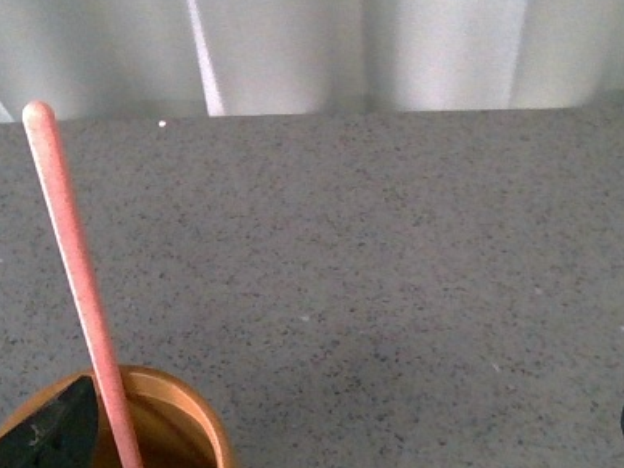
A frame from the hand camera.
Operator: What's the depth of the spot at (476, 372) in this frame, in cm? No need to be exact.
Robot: The depth is 34 centimeters.
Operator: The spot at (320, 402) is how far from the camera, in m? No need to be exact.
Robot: Somewhere near 0.33 meters.
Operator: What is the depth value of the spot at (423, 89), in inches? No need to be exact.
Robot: 18 inches.
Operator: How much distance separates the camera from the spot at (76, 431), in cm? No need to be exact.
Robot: Looks like 9 centimeters.
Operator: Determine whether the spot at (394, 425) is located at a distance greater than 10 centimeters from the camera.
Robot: Yes
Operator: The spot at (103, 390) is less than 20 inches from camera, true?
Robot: Yes
